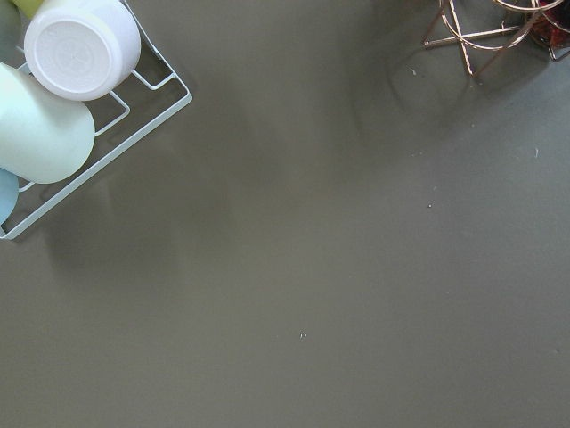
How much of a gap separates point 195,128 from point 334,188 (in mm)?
152

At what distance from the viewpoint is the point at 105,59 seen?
0.883ft

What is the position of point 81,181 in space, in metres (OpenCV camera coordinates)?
(-0.201, -0.034, 0.408)

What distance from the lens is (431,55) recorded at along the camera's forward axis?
1.398 ft

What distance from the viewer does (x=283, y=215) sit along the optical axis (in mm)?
407

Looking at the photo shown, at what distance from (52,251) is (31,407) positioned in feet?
0.484

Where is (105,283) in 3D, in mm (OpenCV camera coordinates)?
(-174, 65, 401)

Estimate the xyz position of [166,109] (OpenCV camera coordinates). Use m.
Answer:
(-0.121, -0.108, 0.419)

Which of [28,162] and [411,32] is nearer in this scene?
[28,162]

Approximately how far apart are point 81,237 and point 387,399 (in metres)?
0.332

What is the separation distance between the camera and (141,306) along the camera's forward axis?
1.305ft

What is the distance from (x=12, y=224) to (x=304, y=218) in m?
0.287

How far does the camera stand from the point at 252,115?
1.377 feet

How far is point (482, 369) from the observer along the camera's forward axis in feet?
1.274

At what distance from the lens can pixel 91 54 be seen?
10.48 inches

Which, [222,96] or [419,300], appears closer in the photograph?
[419,300]

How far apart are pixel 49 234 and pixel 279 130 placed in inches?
9.79

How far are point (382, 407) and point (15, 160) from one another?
36.7 centimetres

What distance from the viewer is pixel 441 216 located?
406 millimetres

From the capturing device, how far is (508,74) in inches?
16.66

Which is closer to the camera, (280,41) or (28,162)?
(28,162)
